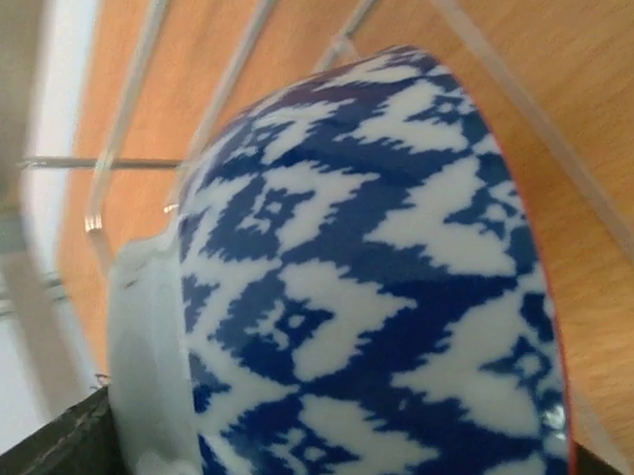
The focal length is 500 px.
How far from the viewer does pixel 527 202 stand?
0.468ft

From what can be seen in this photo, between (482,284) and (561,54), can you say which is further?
(561,54)

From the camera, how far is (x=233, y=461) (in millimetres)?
63

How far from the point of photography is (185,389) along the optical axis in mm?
68

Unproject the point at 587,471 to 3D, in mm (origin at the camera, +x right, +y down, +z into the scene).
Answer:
(33, 28, 62)

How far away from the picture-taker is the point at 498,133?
0.144 metres

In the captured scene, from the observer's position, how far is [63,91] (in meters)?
0.379

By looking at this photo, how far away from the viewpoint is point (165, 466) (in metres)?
0.076

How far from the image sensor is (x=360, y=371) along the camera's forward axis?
56 millimetres

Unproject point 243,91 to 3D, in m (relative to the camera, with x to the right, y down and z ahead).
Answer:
(-0.033, -0.066, 0.225)

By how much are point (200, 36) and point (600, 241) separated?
196 mm

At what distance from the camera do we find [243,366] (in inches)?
2.42

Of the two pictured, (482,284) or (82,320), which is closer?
(482,284)

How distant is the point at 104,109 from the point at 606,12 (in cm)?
31.7

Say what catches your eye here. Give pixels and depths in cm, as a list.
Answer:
- blue-patterned bowl (365, 316): 5.7 cm

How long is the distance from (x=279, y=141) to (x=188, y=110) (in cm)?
20.9

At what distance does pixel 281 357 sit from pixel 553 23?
0.116 metres

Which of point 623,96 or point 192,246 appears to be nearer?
point 192,246
